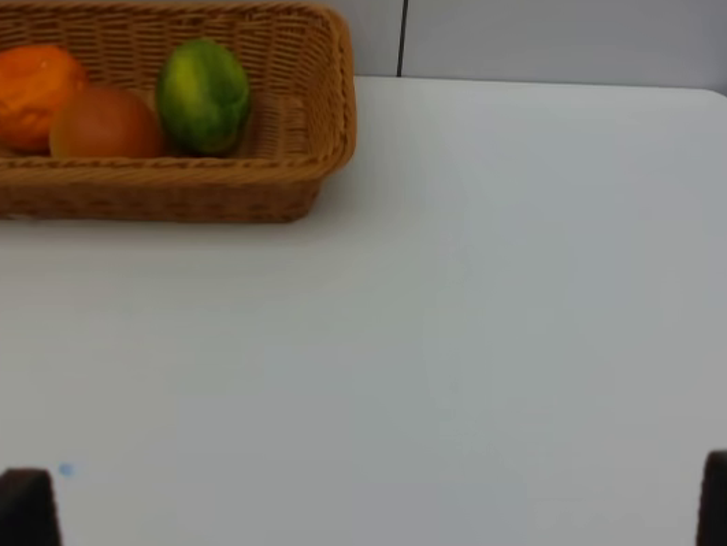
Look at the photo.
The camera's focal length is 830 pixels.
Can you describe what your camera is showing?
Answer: A brown wicker basket holding an orange item, a reddish round fruit and a green oval fruit sits at the back left of a mostly empty white table, with dark gripper tips at the lower edges.
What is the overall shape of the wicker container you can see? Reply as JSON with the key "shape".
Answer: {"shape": "rectangular with rounded corners"}
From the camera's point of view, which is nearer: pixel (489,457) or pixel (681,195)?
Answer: Pixel (489,457)
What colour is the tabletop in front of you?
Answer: The tabletop is white.
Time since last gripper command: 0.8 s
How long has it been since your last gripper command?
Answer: 0.8 seconds
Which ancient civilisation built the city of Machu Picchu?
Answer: Machu Picchu was built by the Inca.
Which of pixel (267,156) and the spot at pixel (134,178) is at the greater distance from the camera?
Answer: Pixel (267,156)
